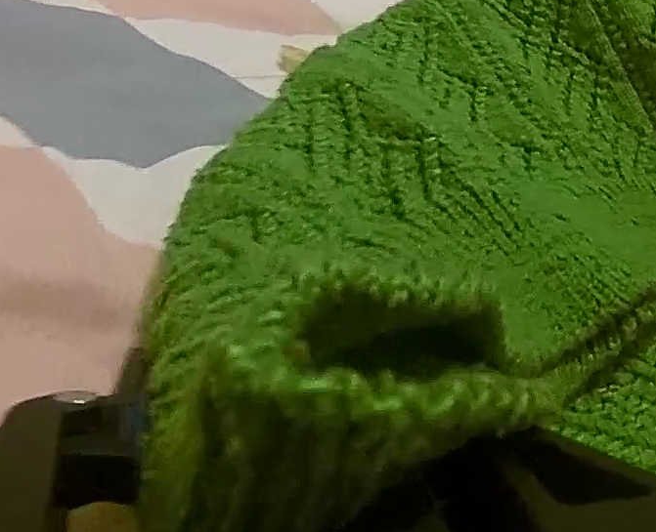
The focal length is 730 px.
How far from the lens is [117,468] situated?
0.300 ft

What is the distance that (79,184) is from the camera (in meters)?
0.213

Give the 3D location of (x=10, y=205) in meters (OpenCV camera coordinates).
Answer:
(-0.089, -0.016, 0.190)

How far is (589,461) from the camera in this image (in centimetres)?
8.5

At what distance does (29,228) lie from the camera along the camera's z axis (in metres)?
0.188

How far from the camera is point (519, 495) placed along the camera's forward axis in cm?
7.6

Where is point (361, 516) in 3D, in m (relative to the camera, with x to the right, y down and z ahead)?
(0.004, 0.027, 0.075)

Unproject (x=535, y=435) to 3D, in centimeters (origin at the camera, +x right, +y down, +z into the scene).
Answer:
(2.8, 2.3, 9.3)

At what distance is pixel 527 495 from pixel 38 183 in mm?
174

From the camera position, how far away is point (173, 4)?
348 millimetres

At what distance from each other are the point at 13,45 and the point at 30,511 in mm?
239

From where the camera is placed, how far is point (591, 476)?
0.271 feet

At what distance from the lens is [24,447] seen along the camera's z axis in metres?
0.083

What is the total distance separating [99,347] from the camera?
17.0 cm
